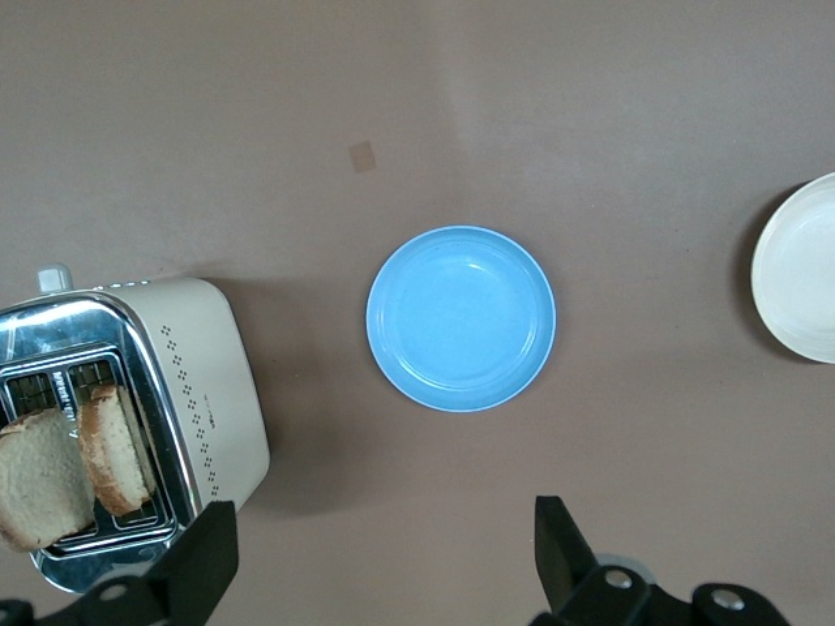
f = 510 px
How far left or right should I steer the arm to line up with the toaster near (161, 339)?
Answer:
Probably 8.0 in left.
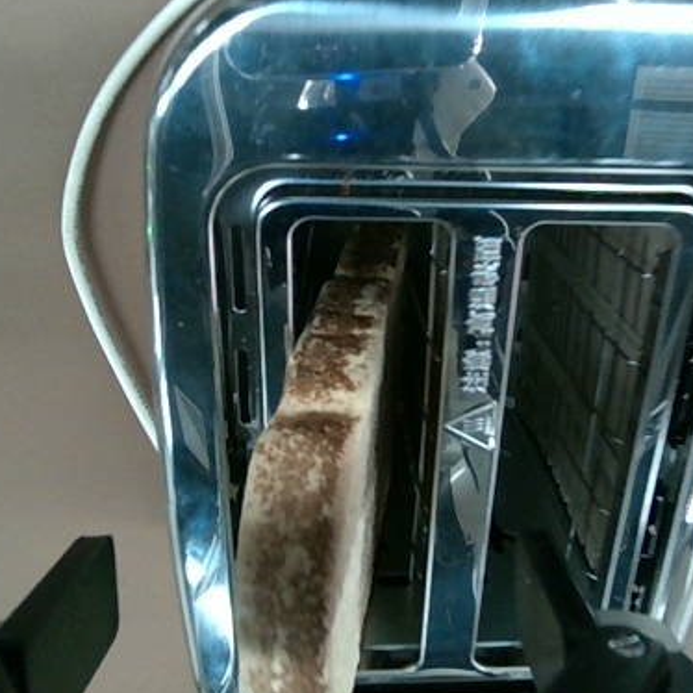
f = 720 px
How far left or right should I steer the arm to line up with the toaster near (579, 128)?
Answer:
Probably 2.2 in right.
